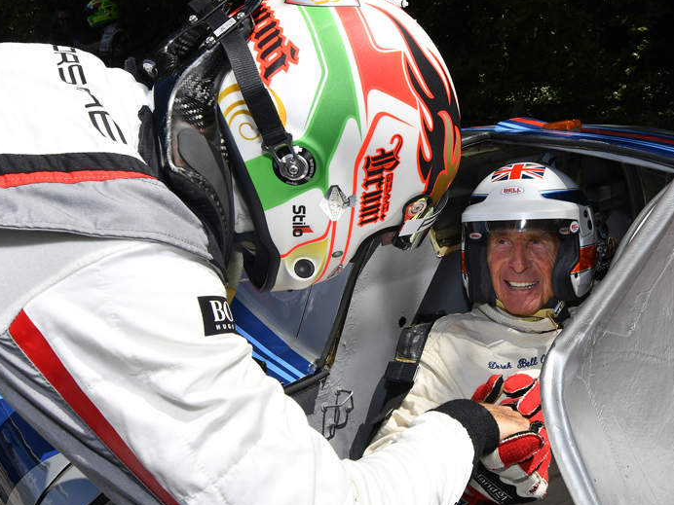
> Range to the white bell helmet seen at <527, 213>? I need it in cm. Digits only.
145.4
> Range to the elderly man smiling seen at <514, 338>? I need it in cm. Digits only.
156.4
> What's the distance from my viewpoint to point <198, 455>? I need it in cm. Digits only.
74.1
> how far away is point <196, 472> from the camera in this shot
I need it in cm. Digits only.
74.2
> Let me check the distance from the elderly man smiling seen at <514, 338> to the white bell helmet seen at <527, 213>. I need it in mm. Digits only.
248
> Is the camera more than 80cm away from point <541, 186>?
yes
